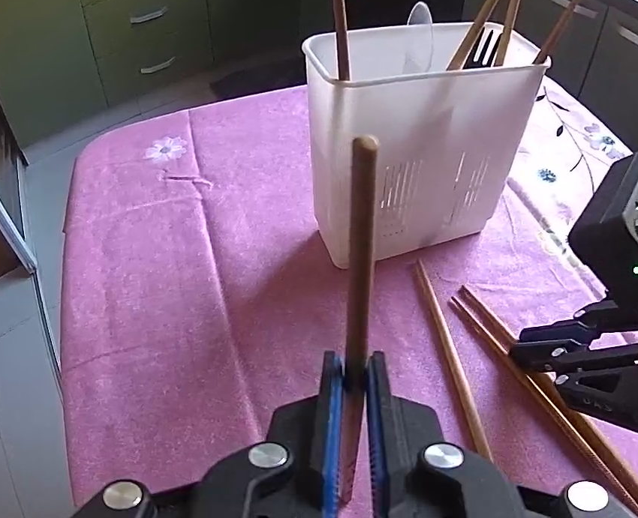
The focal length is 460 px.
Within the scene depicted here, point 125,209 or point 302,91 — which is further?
point 302,91

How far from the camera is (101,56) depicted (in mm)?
1478

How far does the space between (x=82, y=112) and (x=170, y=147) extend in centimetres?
147.8

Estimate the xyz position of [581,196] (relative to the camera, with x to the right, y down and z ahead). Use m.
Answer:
(0.251, -0.061, 0.391)

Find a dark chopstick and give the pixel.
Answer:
[359, 244]

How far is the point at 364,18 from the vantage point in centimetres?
145.8

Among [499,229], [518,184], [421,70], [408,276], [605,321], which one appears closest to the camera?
[605,321]

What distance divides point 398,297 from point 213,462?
6.67 inches

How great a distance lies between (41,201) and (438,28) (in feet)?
5.29

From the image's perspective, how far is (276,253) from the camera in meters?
0.35

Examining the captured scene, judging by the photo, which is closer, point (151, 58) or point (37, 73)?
point (37, 73)

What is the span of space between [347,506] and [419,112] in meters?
0.22

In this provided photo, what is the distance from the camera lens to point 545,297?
0.32m

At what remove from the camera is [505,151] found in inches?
11.34

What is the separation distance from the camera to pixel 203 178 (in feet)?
1.34

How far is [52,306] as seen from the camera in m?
1.18

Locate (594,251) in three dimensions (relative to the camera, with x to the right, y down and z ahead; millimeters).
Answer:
(109, -3, 160)

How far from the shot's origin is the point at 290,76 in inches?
73.25
